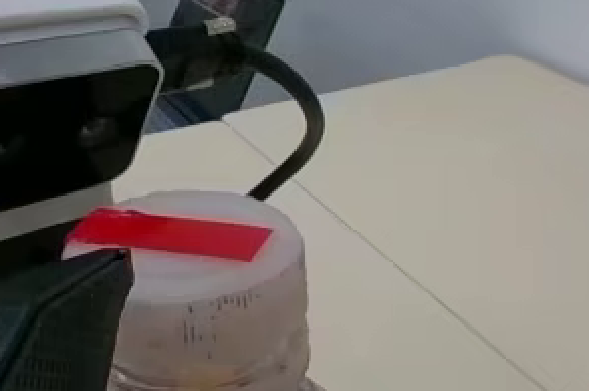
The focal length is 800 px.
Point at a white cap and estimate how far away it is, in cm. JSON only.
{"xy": [210, 353], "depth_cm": 12.6}
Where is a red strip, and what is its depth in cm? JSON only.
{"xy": [107, 228], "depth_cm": 13.6}
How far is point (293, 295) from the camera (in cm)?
13.4
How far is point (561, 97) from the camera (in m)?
0.821
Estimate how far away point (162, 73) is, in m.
0.161
